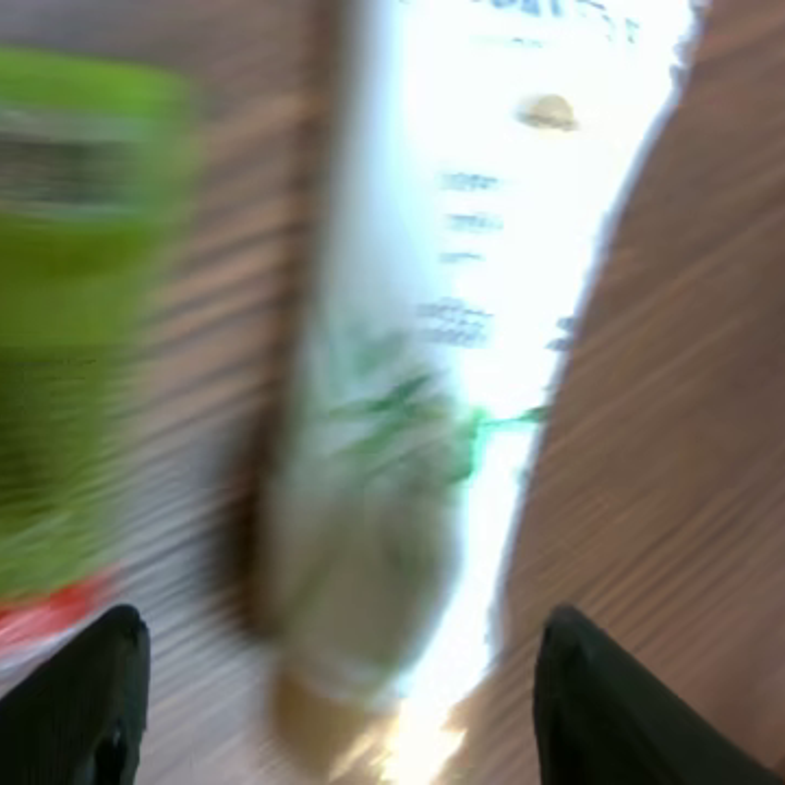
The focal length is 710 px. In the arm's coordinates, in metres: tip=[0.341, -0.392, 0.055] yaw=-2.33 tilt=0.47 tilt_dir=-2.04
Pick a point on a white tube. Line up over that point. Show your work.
White tube: pixel (511, 94)
Where the gripper would land: (202, 477)
Offset right in the image ≈ 0.044 m
Offset up in the image ≈ 0.072 m
Image right, in the arm's axes = (cos(yaw), sin(yaw)) = (cos(-2.33), sin(-2.33)) = (-0.688, -0.725)
Image up, in the arm's axes = (-sin(yaw), cos(yaw)) = (0.725, -0.688)
Move = offset right × image right + offset up × image up = 0.044 × (-0.688, -0.725) + 0.072 × (0.725, -0.688) = (0.022, -0.081) m
Target = tip + move = (0.341, -0.392) + (0.022, -0.081) = (0.363, -0.473) m
Distance to move = √(0.022² + (-0.081)²) = 0.084 m
Lined up before moving (within 0.02 m)? 0.084 ≥ 0.02, so no
